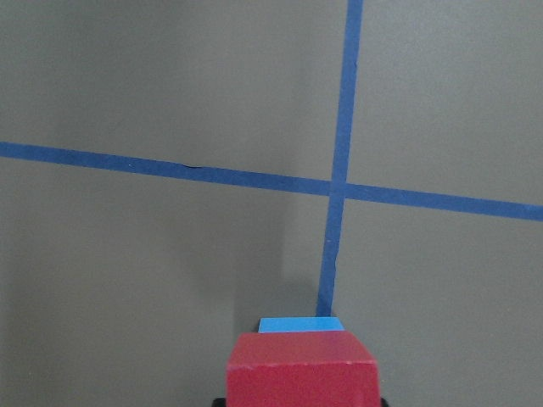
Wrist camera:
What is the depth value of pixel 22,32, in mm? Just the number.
260
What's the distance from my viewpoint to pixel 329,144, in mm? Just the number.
257
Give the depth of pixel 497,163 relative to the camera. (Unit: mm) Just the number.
256
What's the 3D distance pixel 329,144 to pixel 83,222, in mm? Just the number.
169
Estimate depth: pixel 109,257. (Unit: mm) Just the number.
257
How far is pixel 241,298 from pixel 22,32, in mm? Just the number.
229
